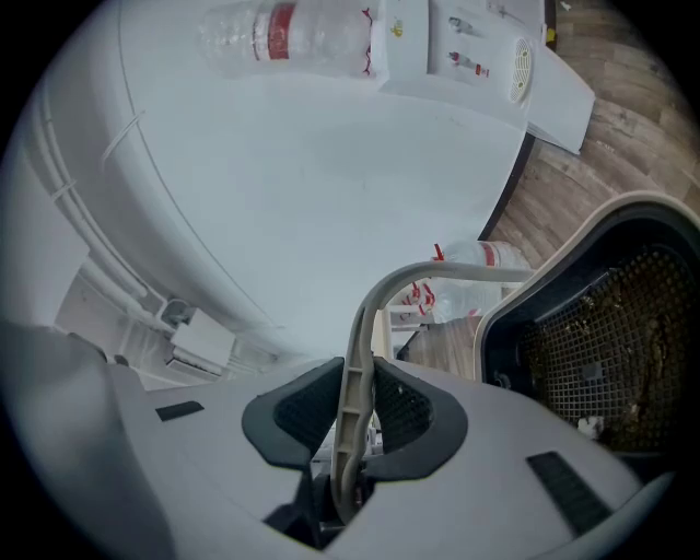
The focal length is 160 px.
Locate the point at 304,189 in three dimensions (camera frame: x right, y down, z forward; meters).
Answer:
(-0.248, -0.444, 0.763)

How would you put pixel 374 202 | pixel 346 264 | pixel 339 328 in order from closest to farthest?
pixel 374 202, pixel 346 264, pixel 339 328

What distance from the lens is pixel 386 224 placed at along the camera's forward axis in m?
0.91

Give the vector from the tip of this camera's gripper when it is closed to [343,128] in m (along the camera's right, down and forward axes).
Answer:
(-0.033, -0.668, 0.439)

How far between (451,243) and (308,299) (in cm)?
126.3

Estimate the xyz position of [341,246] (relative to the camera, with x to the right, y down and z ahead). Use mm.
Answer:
(-75, -196, 1041)

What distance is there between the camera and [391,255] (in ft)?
3.57

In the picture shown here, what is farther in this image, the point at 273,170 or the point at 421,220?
the point at 421,220

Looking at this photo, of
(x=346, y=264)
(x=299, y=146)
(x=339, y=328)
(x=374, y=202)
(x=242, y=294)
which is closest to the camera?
(x=299, y=146)

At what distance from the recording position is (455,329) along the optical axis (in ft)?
4.68

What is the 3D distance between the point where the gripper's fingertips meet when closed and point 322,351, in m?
3.20

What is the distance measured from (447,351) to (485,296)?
0.96 meters

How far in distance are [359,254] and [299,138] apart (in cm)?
73.9

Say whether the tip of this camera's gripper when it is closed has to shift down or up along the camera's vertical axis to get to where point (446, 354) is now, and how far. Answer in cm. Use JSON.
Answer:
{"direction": "down", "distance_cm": 76.7}

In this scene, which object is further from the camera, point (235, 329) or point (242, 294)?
point (235, 329)

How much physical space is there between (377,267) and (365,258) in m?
0.12

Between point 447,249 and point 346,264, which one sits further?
point 346,264

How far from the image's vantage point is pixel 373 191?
76.7 centimetres

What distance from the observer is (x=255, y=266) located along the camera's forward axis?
1.18 metres

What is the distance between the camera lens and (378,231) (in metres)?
0.95

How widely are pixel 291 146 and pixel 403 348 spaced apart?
3.16 m

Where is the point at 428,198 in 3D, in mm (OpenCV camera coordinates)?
(389, -411, 772)

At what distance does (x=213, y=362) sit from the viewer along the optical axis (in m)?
1.51

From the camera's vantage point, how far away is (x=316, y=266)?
118.4 centimetres

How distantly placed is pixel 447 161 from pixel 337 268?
0.94 metres

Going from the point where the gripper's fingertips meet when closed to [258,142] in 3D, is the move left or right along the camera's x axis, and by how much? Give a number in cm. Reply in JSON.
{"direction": "left", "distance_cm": 42.6}

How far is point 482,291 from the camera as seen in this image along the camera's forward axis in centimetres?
83.0
